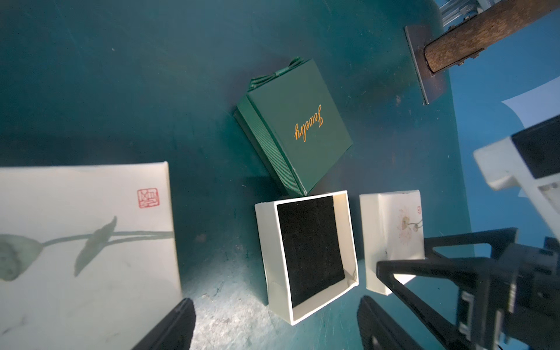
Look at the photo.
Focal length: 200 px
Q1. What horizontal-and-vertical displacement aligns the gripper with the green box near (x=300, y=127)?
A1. The alignment correction needed for the green box near (x=300, y=127) in the end effector's frame is 0.7 inches right and 2.2 inches up.

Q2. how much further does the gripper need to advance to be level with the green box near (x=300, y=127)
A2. Ignoring sideways offset, the green box near (x=300, y=127) is ahead of the fingertips along the gripper's pointing direction by 3.8 inches.

